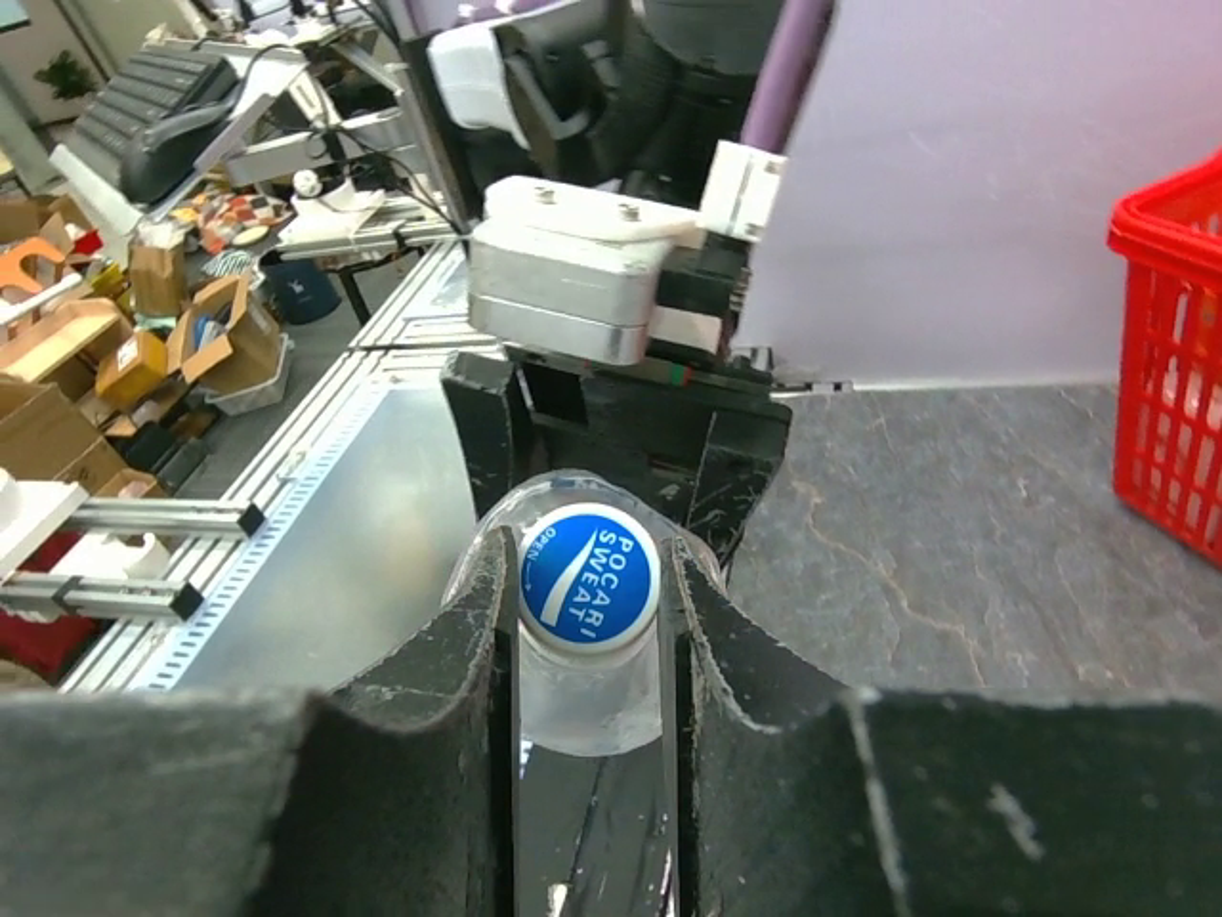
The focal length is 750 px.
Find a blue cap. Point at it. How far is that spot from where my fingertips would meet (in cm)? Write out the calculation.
Where the fingertips would meet: at (597, 549), depth ≈ 14.9 cm
Blue cap: at (592, 568), depth ≈ 14.2 cm
Ahead = object depth − fingertip depth = 14.2 − 14.9 = -0.7 cm
Right of the fingertips ≈ -0.1 cm
Down from the fingertips ≈ 0.3 cm
Distance = √(ahead² + right² + down²) = √((-0.7)² + (-0.1)² + 0.3²) = 0.8 cm
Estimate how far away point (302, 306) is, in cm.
302.1
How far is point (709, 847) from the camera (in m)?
0.072
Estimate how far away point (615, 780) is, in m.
0.502
